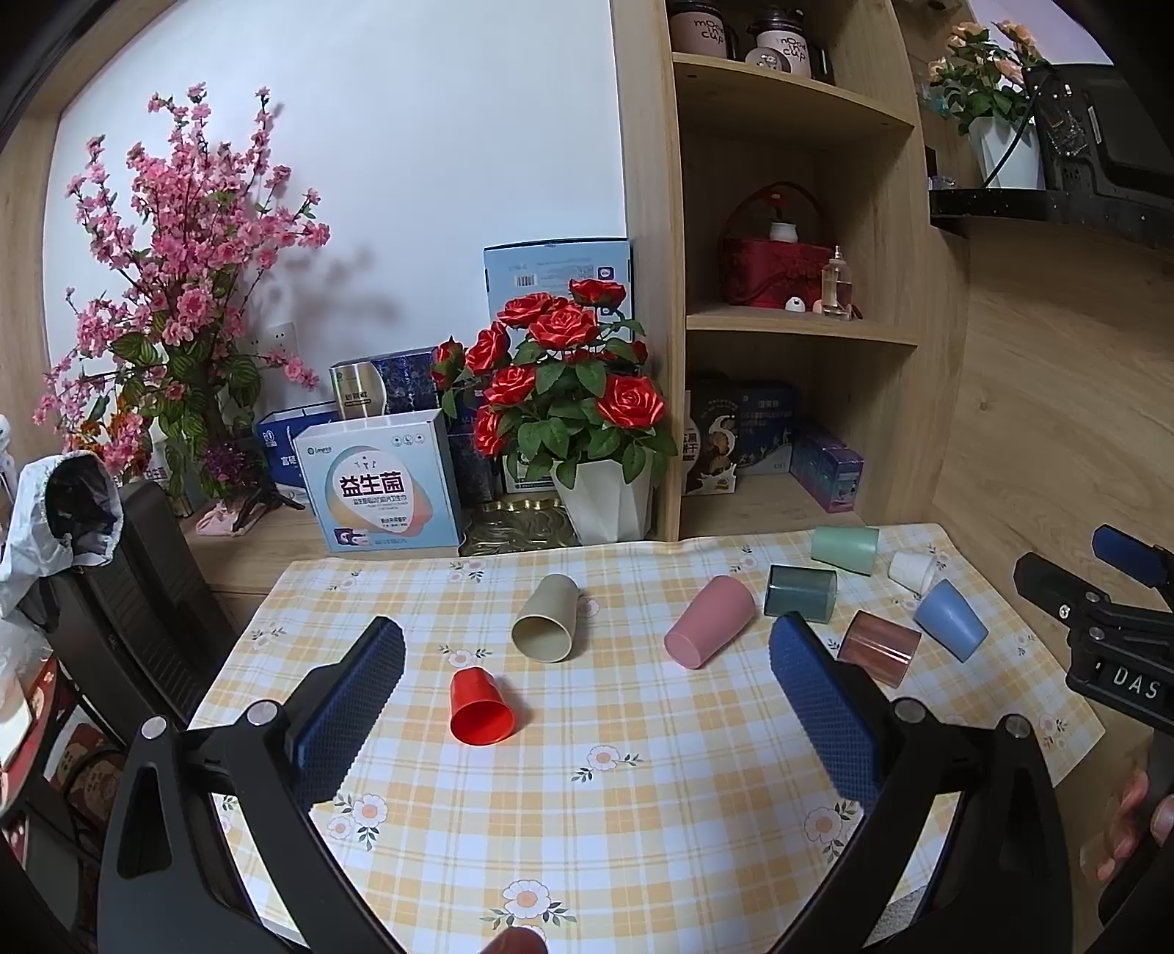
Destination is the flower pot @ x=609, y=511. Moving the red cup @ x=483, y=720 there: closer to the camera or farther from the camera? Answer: Farther.
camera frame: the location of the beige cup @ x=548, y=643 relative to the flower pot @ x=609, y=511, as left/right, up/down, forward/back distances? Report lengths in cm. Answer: Left 8 centimetres, down 16 centimetres, back 15 centimetres.
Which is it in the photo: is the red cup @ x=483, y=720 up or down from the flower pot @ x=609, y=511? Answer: Down.
